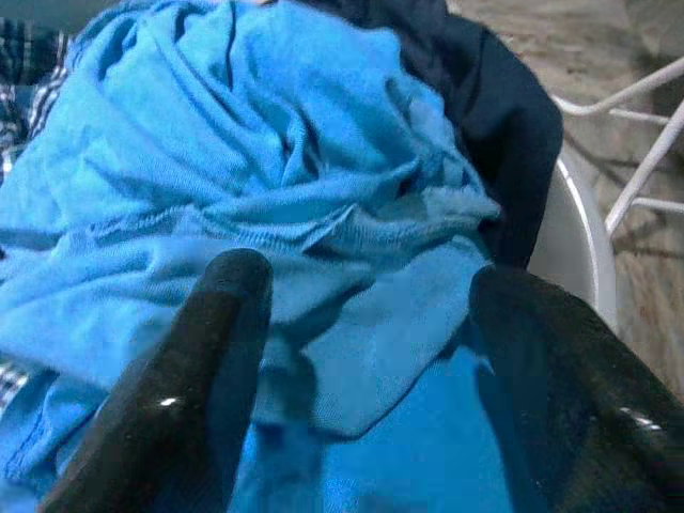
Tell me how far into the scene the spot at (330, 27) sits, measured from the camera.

~16.1 cm

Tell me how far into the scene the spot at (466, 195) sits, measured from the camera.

~18.3 cm

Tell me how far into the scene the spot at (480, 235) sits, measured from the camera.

~18.4 cm

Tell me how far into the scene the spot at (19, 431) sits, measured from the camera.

~13.4 cm

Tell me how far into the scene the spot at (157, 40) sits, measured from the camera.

~17.6 cm

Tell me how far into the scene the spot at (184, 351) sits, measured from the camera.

~6.5 cm

